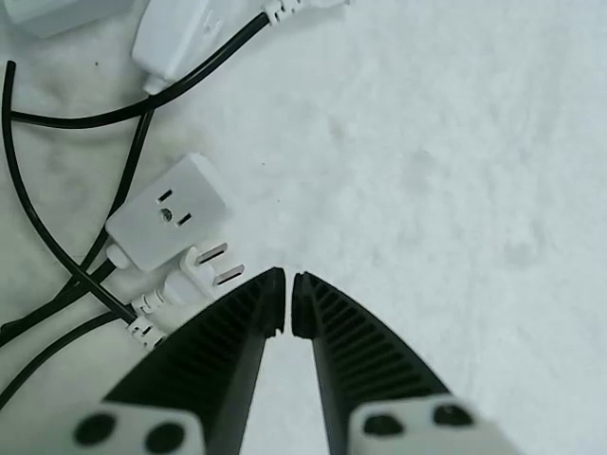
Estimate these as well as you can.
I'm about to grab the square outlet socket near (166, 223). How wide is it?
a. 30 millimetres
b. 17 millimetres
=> a. 30 millimetres
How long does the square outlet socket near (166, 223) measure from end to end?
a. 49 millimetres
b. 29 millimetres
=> a. 49 millimetres
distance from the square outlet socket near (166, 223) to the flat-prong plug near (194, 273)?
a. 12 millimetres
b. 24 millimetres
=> b. 24 millimetres
